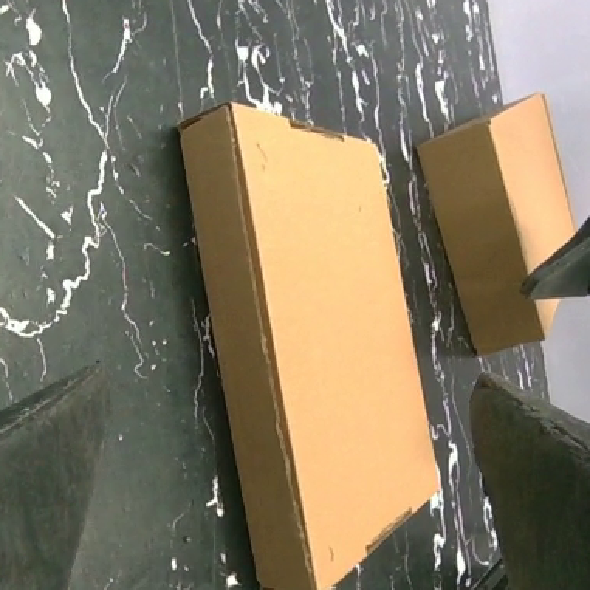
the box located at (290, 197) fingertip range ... 13.3 centimeters
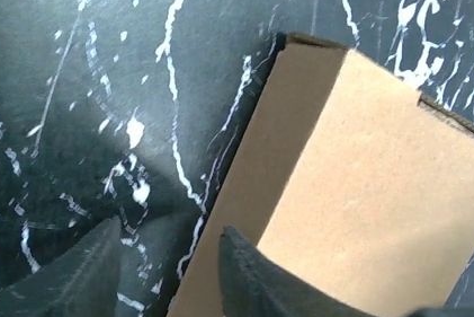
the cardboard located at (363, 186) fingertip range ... 7.0 centimeters
